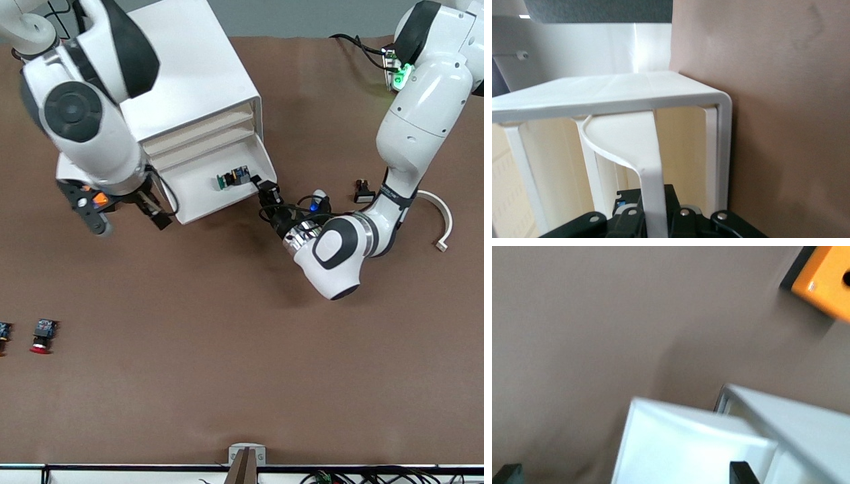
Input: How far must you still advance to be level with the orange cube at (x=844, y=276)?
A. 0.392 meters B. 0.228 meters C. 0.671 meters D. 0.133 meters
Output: B
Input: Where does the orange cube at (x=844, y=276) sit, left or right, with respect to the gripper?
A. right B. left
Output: A
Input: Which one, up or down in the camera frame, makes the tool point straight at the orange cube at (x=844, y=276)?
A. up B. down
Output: A
